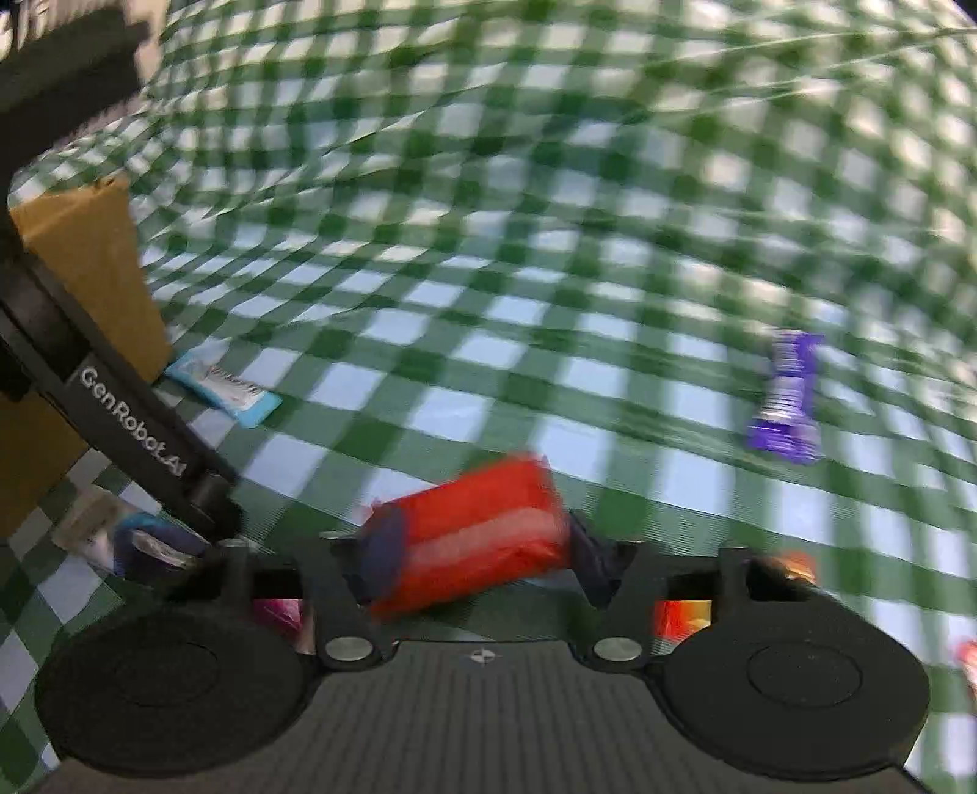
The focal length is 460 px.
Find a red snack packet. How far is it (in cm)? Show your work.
Position in the image: (490, 528)
Edges: (445, 484), (476, 591)
Apparent size = sqrt((476 - 445)**2 + (591 - 484)**2) = 111 px
Physical size ~ 3.4 cm
Depth = focal length * physical size / apparent size = 460 * 3.4 / 111 = 14.1 cm
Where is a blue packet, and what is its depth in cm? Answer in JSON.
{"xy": [239, 398], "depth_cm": 21.6}
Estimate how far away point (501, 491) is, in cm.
13.7
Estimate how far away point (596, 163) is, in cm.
33.1
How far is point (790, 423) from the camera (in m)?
0.193
